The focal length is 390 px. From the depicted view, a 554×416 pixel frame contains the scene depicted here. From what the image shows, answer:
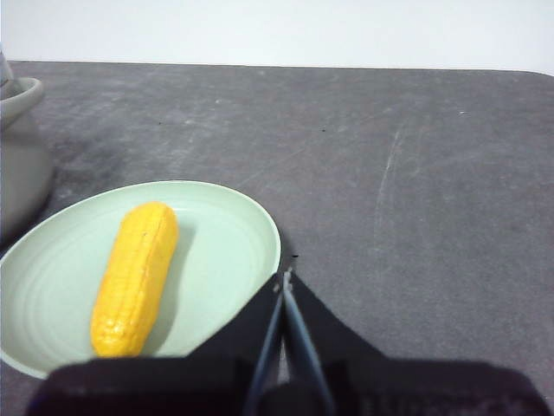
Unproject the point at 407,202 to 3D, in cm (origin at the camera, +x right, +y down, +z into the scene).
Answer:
(11.8, -0.4, 37.3)

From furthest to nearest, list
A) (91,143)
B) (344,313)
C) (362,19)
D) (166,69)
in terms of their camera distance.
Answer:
(166,69)
(362,19)
(91,143)
(344,313)

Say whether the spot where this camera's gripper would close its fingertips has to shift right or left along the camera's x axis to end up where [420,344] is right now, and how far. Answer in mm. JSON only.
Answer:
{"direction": "right", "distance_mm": 86}

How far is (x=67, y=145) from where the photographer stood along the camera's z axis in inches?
19.32

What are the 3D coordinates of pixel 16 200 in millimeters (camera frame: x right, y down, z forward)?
(-213, -5, 312)

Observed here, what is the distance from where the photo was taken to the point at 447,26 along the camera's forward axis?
2.240ft

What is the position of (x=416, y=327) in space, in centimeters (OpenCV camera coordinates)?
(8.8, 7.9, 25.8)

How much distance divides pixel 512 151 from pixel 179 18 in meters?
0.619

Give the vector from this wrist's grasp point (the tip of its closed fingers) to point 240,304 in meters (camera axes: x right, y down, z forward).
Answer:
(-0.030, 0.042, 0.136)

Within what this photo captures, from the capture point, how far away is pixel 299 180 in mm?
410

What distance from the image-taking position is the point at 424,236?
1.089 feet

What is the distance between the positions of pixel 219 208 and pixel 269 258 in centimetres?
8.5

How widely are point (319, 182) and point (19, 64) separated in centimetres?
76.1

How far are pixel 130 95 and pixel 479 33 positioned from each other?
1.978 ft

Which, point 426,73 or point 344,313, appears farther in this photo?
point 426,73

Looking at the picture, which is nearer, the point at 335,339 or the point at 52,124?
the point at 335,339

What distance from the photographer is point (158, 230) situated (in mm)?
288

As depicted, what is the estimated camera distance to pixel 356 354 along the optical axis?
81mm

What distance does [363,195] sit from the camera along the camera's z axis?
15.17 inches

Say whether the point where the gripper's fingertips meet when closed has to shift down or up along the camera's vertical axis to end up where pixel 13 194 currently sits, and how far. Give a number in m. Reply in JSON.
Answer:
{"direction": "up", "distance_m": 0.036}

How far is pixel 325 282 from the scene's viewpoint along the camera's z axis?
29.2 cm

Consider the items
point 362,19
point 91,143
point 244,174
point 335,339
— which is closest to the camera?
point 335,339

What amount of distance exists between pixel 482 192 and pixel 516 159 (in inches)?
3.57

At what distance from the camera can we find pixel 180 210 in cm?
35.7

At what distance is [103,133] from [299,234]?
33.0cm

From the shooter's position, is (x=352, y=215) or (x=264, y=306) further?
(x=352, y=215)

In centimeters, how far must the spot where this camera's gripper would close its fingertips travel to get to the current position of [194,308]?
15.5
